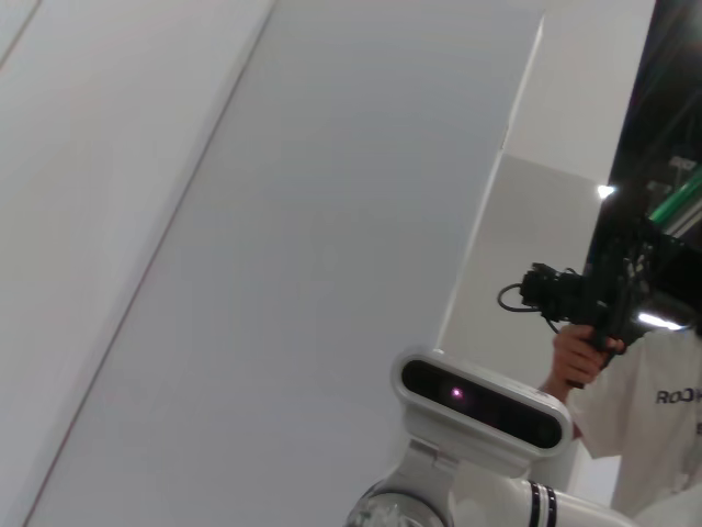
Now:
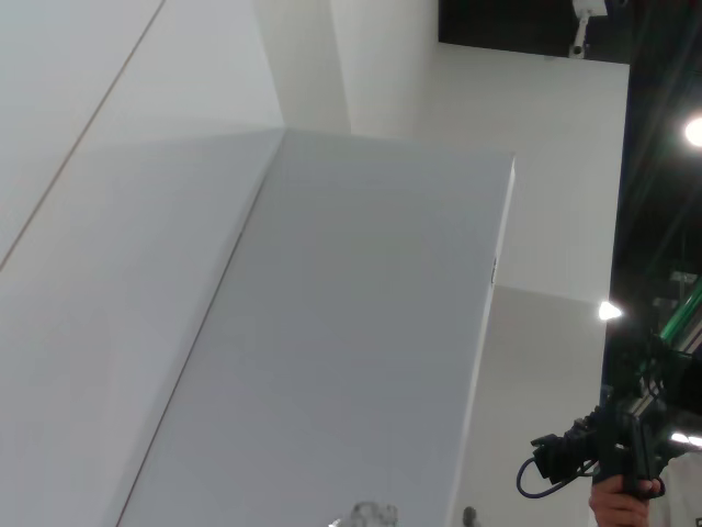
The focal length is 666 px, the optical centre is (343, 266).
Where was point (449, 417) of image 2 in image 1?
[440, 280]
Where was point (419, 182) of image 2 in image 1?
[439, 34]
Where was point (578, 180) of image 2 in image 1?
[599, 50]
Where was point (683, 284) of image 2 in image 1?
[681, 171]
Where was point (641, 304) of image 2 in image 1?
[636, 186]
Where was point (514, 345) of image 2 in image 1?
[508, 216]
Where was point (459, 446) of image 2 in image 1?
[447, 308]
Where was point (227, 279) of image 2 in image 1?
[228, 120]
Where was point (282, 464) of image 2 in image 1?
[273, 310]
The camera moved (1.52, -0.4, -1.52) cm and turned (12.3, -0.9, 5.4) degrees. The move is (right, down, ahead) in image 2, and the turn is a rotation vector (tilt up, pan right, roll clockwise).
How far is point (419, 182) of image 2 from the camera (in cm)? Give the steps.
Same point in image 1: (439, 34)
Lens distortion: small
Without the rotation = (439, 34) rotated by (-12.3, 0.9, -5.4) degrees = (430, 177)
Disparity in x = 430 − 419 = 11 px
Pixels from centre = 430 − 343 = 87 px
Depth = (focal length × move right − pixels from centre × move ahead) / disparity = (666 × 1.52 − 87 × (-1.52)) / 11 = (1012.32 − (-132.24)) / 11 = 1144.56 / 11 = 104.1 cm
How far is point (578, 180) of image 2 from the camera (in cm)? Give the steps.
Same point in image 1: (599, 50)
Lens distortion: small
Without the rotation = (599, 50) rotated by (-12.3, 0.9, -5.4) degrees = (584, 177)
Disparity in x = 584 − 578 = 6 px, too small to triangulate
Estimated depth ≈ 215.2 cm
